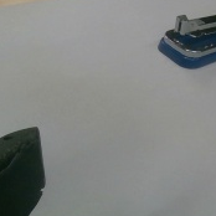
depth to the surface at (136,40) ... 30.7 centimetres
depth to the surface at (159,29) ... 32.9 centimetres
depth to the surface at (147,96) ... 23.2 centimetres
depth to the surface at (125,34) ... 31.9 centimetres
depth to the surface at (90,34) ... 31.9 centimetres
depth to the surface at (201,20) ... 27.3 centimetres
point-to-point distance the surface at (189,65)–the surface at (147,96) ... 6.4 centimetres
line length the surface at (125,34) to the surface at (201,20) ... 8.9 centimetres
